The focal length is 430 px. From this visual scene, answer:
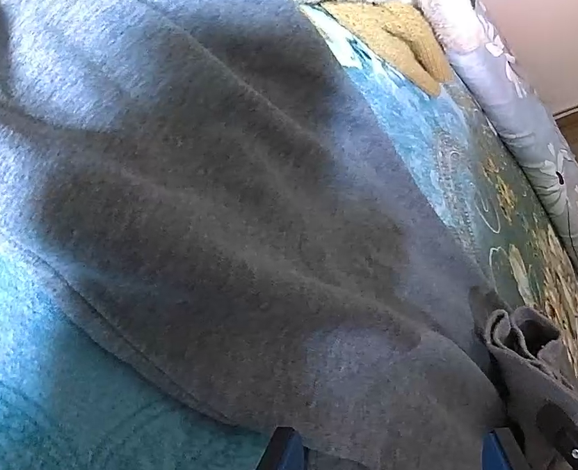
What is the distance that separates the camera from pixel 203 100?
152mm

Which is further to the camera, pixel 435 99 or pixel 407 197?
pixel 435 99

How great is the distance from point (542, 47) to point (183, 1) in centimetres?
193.0

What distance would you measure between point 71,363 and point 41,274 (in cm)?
2.9

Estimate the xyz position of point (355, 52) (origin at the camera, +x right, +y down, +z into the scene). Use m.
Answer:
(0.052, -0.171, 0.368)

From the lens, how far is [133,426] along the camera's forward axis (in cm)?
12.0

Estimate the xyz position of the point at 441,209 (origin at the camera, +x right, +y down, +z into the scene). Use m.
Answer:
(0.131, -0.024, 0.356)

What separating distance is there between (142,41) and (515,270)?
0.465 meters

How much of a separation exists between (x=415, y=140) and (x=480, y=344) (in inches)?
7.74

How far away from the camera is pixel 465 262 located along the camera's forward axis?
0.999 ft

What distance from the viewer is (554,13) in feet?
4.609

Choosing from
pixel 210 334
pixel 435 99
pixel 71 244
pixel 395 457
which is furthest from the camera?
pixel 435 99

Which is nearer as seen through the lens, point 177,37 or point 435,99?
point 177,37

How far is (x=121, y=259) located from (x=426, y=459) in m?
0.159

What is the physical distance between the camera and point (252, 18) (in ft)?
0.585

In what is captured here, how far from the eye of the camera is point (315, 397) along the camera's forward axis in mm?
147

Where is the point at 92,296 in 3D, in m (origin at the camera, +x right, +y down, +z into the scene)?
(-0.059, 0.015, 0.116)

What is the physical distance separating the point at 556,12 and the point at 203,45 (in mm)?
1888

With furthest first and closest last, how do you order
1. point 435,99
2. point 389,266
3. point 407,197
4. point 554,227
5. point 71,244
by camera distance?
point 554,227 > point 435,99 > point 407,197 > point 389,266 > point 71,244

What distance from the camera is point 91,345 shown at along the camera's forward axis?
0.123m

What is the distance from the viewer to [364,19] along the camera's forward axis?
37.0cm

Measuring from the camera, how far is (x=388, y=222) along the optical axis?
0.237 metres

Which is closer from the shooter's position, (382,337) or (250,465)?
(250,465)
